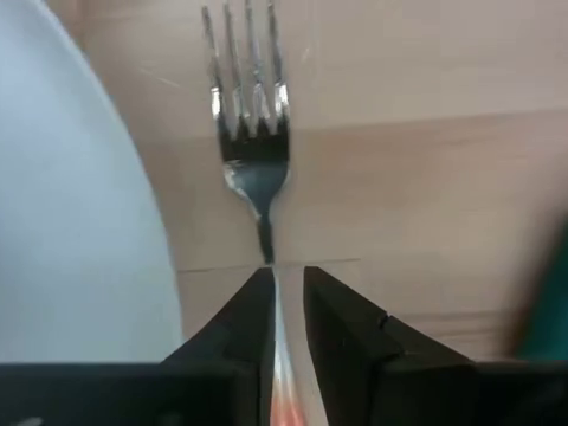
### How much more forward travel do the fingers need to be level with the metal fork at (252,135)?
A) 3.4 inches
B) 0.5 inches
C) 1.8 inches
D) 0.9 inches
D

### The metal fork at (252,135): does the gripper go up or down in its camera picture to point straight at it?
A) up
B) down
A

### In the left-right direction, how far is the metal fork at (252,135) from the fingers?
0.4 inches left

